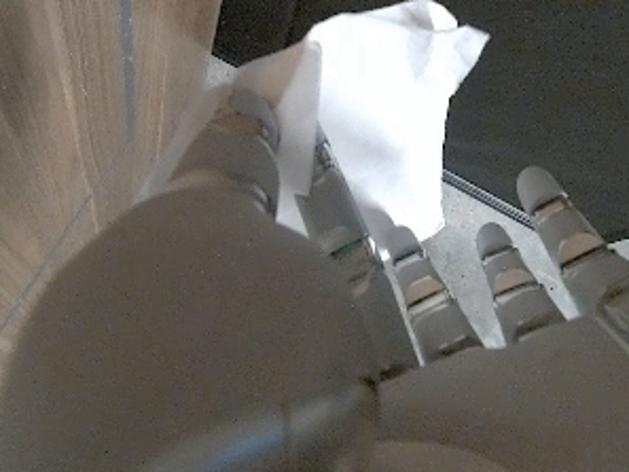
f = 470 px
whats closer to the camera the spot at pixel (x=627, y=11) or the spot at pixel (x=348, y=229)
the spot at pixel (x=348, y=229)
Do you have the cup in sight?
no
